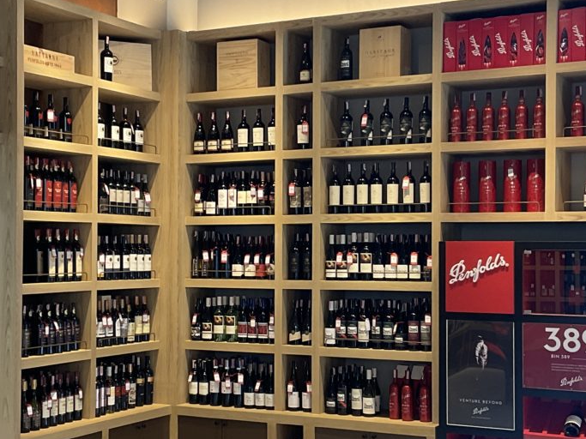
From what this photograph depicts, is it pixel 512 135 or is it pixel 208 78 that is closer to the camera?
pixel 512 135

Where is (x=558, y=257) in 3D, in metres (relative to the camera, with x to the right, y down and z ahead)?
(1.54, 0.22, 6.10)

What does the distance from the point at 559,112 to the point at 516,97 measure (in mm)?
512

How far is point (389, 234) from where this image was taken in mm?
6919

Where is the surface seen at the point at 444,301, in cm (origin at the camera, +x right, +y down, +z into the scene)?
(92, 50, 638)

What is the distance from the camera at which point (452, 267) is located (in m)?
6.34

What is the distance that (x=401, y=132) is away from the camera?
6.72 meters

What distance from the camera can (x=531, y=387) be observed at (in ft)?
20.1

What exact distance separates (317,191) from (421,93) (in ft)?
3.10

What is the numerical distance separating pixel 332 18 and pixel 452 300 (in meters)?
1.99

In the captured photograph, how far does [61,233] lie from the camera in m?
6.51

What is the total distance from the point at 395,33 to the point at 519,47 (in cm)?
80

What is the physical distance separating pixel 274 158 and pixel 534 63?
5.78ft

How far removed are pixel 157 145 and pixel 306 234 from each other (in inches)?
48.2

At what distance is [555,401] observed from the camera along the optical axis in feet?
20.7

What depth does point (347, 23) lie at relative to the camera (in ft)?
22.4

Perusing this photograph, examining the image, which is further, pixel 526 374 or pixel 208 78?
pixel 208 78

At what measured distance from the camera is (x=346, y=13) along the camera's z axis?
278 inches

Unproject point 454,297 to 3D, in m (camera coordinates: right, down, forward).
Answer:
(0.97, 0.47, 6.33)

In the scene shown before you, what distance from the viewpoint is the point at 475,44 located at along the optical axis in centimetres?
645
